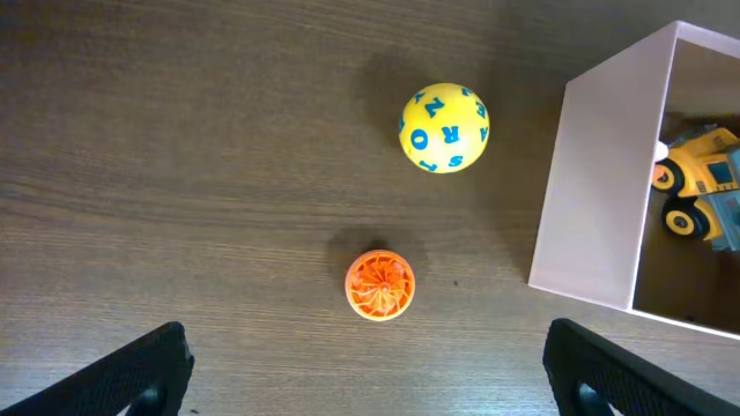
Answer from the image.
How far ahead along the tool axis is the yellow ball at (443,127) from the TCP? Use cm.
Approx. 18.0 cm.

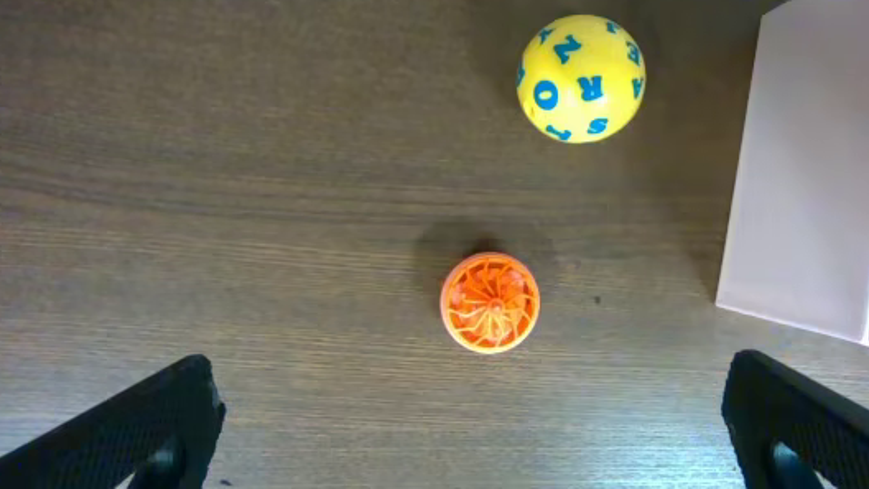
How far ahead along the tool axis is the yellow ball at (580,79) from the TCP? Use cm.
Approx. 18.0 cm.

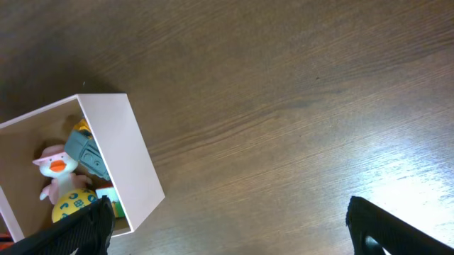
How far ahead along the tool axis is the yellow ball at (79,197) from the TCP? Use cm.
Approx. 18.7 cm.

